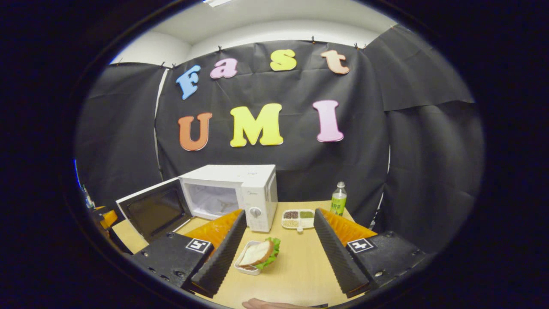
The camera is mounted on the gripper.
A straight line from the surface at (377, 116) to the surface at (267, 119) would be 75.7 cm long.
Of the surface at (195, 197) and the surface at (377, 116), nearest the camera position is the surface at (195, 197).
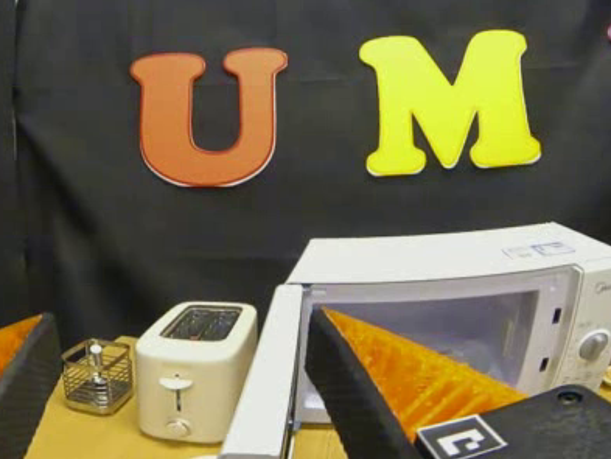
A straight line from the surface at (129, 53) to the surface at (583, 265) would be 87.0 cm long.
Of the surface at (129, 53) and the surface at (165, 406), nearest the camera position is the surface at (165, 406).
